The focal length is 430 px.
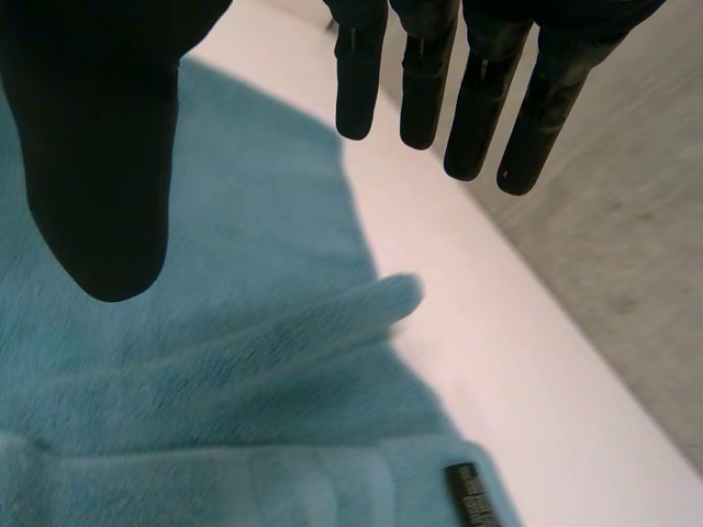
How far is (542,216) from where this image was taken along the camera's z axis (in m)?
0.67

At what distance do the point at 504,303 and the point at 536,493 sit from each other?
246mm

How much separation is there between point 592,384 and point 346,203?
1.313ft

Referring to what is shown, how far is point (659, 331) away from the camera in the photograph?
0.57 meters

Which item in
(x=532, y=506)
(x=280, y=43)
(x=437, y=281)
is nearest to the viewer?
(x=532, y=506)

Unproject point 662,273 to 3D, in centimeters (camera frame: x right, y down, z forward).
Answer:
(41.8, 1.9, 56.8)

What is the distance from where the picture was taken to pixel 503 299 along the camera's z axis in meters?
0.59

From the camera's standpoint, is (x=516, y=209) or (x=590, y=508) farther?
(x=516, y=209)

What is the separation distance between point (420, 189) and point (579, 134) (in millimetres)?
241

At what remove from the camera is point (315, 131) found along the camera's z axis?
0.60 m

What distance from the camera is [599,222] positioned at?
2.021 ft

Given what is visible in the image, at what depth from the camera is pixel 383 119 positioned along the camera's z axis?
759mm

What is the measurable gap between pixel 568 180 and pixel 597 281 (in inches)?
6.06

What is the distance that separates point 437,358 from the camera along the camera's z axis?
446 mm

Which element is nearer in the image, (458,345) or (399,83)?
(458,345)

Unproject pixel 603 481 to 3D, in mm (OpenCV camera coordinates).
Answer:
(270, 234, 452)

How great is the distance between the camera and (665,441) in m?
0.57
